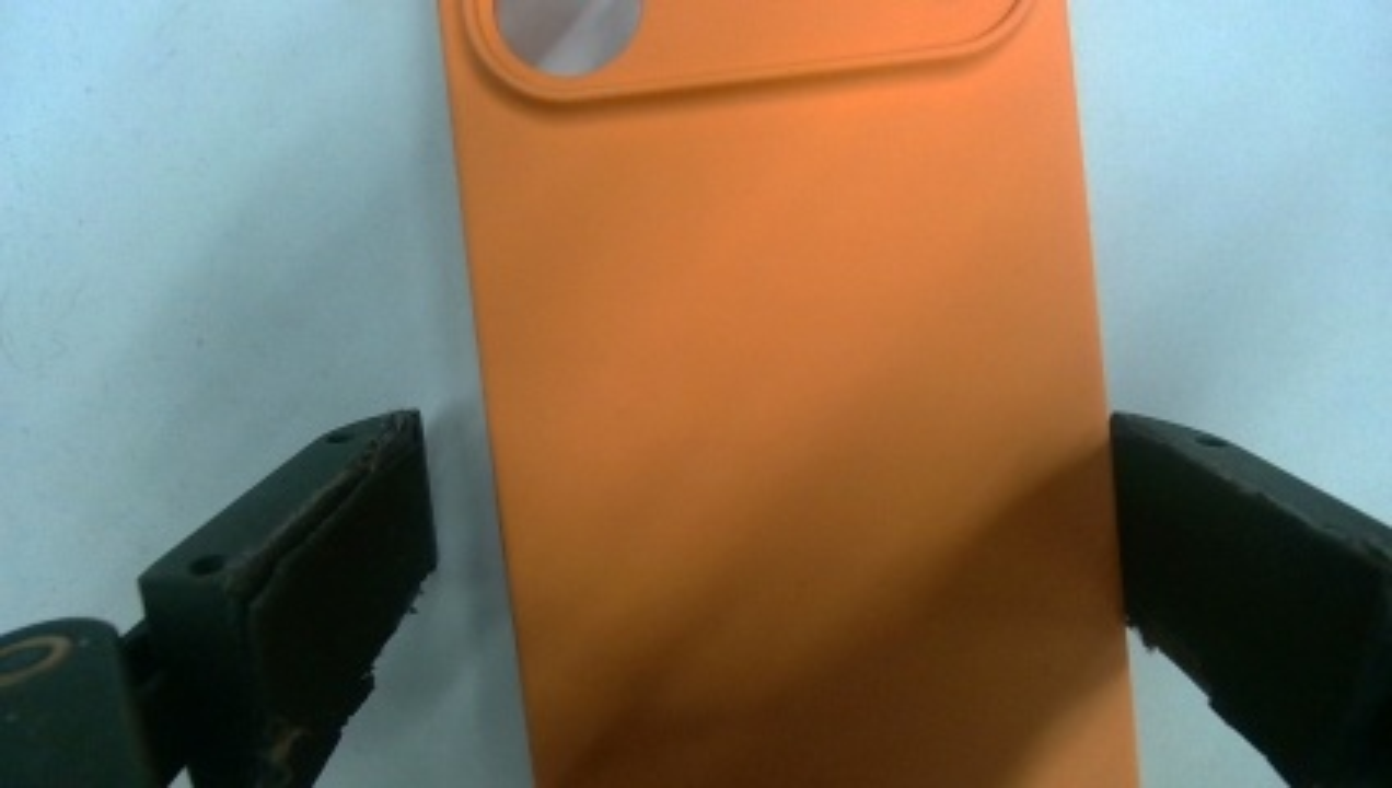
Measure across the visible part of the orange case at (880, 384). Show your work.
Real size ≈ 6.9 cm
Edges: (492, 418), (1097, 366)
Size in the image = √((1097 − 492)² + (418 − 366)²) = 607 px
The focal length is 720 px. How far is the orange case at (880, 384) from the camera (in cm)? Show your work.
Distance = focal length × real size / size in the image = 720 × 6.9 / 607 = 8.2 cm
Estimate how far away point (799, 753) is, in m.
0.080
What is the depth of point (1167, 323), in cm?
9.8
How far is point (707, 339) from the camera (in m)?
0.084
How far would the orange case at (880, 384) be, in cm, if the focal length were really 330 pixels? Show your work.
Distance = focal length × real size / size in the image = 330 × 6.9 / 607 = 3.8 cm
